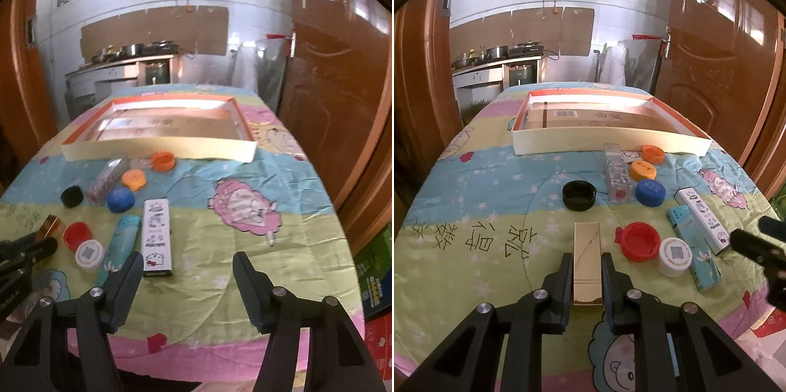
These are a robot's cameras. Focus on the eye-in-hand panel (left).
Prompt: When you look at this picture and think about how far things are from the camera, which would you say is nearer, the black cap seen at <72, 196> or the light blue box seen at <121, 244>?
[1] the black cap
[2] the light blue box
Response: [2]

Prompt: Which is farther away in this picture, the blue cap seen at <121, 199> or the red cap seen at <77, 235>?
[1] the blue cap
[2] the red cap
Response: [1]

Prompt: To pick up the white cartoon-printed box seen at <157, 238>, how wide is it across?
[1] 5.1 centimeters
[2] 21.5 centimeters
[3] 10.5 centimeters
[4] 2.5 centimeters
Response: [4]

